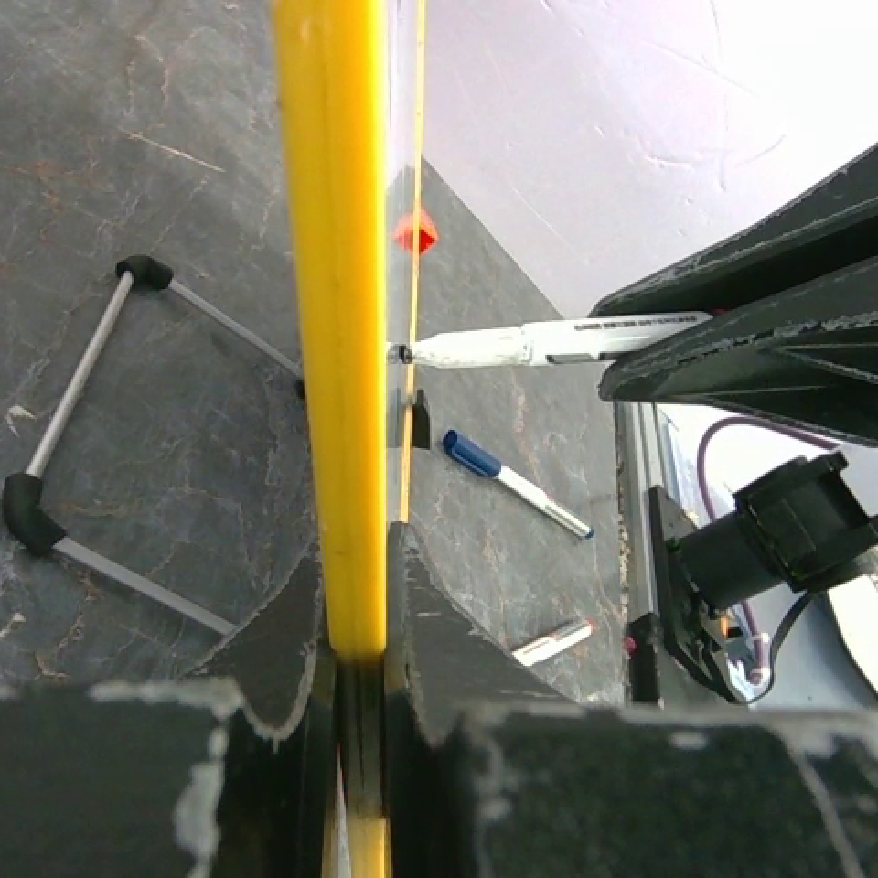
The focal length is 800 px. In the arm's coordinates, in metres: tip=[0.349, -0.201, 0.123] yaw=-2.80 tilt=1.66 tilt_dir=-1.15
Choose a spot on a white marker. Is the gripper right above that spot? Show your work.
White marker: pixel (569, 635)
Spot straight below the gripper: (83, 753)
Gap right in the image ≈ 0.255 m
Gap up in the image ≈ 0.147 m
Image right, in the arm's axes = (cos(yaw), sin(yaw)) = (cos(-2.80), sin(-2.80)) = (-0.942, -0.335)
Image up, in the arm's axes = (-sin(yaw), cos(yaw)) = (0.335, -0.942)
Move = gap right * image right + gap up * image up = 0.255 * (-0.942, -0.335) + 0.147 * (0.335, -0.942) = (-0.191, -0.224) m
New position = tip + move = (0.349, -0.201) + (-0.191, -0.224) = (0.158, -0.425) m
Length of the move = sqrt((-0.191)^2 + (-0.224)^2) = 0.294 m
Lined up (within 0.02 m)? 0.294 >= 0.02, so no
